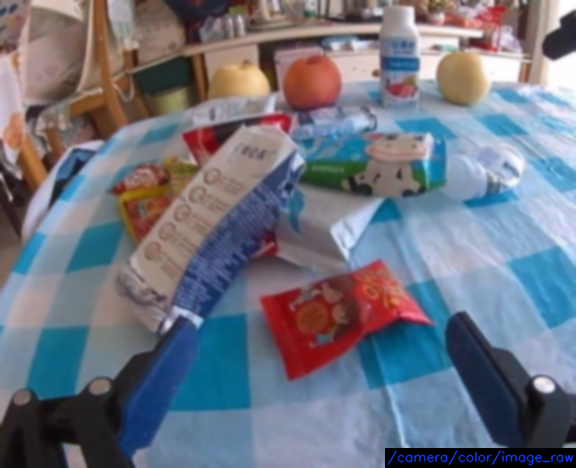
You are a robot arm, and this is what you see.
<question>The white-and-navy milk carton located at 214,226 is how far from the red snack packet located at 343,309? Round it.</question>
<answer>7 cm.</answer>
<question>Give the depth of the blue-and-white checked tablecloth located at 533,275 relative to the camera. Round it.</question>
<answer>16 cm.</answer>
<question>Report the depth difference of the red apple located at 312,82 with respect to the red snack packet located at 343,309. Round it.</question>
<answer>21 cm.</answer>
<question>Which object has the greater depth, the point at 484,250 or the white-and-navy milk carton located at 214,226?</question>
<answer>The point at 484,250.</answer>
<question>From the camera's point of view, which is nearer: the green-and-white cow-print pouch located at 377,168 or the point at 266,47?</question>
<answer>The green-and-white cow-print pouch located at 377,168.</answer>
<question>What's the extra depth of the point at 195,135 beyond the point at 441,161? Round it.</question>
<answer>3 cm.</answer>
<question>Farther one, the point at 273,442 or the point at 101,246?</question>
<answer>The point at 101,246.</answer>
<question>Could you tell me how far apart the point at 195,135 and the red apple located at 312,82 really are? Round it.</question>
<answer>20 cm.</answer>
